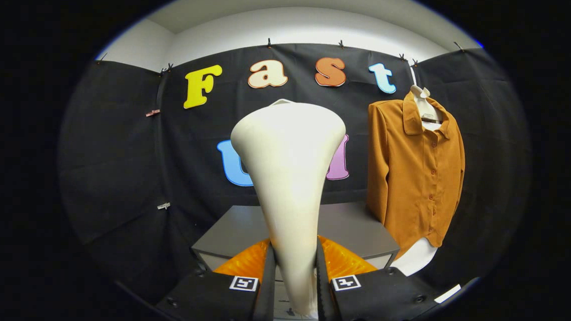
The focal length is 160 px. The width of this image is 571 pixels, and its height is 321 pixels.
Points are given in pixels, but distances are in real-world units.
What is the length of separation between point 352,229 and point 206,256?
16.45 inches

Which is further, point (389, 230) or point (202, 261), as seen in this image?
point (389, 230)

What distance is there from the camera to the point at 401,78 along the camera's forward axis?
881 millimetres

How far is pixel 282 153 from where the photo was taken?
0.10 metres

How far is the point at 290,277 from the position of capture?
3.94 inches

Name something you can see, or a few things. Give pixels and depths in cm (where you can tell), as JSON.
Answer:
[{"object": "brown-orange button shirt", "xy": [416, 171], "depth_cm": 38.2}, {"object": "cream garment steamer", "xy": [290, 181], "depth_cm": 10.4}, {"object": "grey table", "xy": [353, 226], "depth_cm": 42.2}, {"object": "white hanger form", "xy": [422, 104]}]

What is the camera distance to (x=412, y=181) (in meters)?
0.39

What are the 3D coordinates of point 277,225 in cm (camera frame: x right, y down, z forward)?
(-0.6, 5.2, 10.5)

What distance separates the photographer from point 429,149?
36.5 centimetres

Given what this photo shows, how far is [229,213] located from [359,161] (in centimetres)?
77.5

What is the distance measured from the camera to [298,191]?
10.4 cm

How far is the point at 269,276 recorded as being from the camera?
0.07m

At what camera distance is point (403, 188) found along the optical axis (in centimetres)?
39.1

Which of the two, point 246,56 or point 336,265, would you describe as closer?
point 336,265

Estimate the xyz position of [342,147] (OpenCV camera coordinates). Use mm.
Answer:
(322, -86, 898)

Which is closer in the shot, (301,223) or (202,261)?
(301,223)

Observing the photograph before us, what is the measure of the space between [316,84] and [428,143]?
0.73m

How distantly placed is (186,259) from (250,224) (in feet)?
3.11
